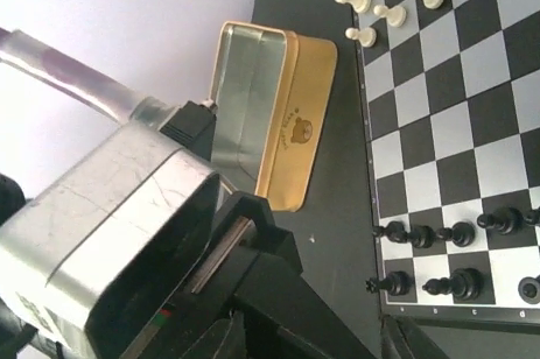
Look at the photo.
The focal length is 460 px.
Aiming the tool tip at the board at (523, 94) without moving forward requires 4.7 inches to the right and 0.1 inches up.
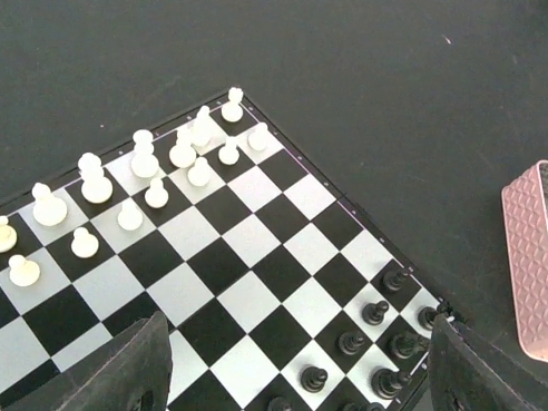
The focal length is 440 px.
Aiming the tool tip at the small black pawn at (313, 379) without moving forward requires 0.3 inches to the right and 5.8 inches down.
